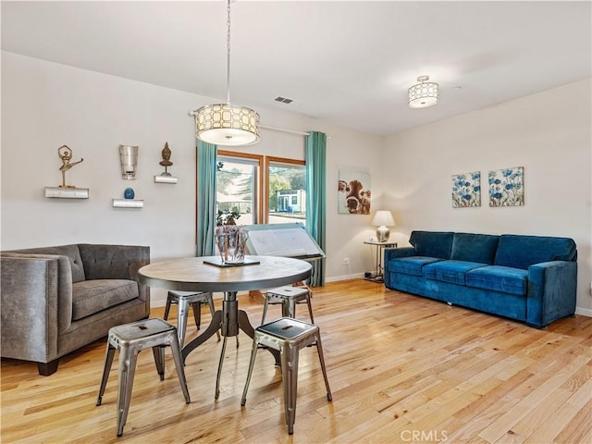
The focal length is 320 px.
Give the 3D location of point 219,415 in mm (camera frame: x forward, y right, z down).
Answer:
(1743, -422, 1071)

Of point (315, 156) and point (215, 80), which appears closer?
point (215, 80)

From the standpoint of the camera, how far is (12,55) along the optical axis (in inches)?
121

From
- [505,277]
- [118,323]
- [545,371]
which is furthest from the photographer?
[505,277]

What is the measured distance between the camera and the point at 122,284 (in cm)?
284

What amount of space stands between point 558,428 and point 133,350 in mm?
2241

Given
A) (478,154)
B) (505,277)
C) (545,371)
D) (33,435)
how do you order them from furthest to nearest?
1. (478,154)
2. (505,277)
3. (545,371)
4. (33,435)

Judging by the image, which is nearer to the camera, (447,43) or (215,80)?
(447,43)

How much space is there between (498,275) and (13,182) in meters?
5.02

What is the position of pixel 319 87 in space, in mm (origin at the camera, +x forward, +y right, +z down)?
(3830, 286, -1635)

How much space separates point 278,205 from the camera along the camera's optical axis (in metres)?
4.89

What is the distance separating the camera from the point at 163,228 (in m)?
3.89

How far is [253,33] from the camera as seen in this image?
2.69 metres

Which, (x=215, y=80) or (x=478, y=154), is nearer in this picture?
(x=215, y=80)

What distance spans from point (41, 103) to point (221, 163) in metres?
2.01

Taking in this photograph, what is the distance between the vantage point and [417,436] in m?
1.58

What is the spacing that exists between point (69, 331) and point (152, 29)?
2470 millimetres

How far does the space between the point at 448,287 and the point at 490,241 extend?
89cm

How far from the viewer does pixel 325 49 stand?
294 cm

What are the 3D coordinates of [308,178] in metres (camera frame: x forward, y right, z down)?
(5.00, 0.20, -0.70)

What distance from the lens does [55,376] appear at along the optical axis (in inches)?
85.6

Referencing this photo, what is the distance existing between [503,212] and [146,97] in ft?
15.8

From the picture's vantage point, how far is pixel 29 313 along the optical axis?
7.06 ft
